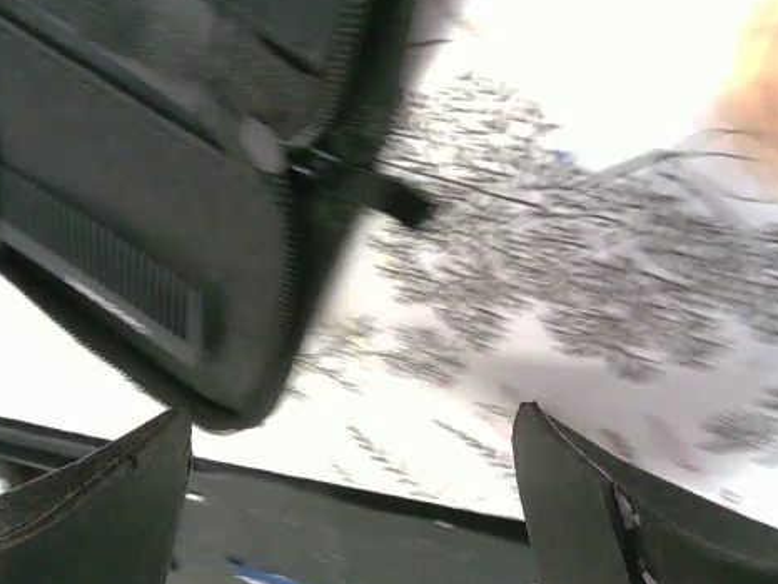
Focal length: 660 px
The black case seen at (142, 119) - right of the hand or not? Write 1 for yes and 0 for no.
=> 0
Teleop check — nudging the hand 90mm forward, would it still be short of the black case? Write 1 for yes and 0 for no.
=> 0
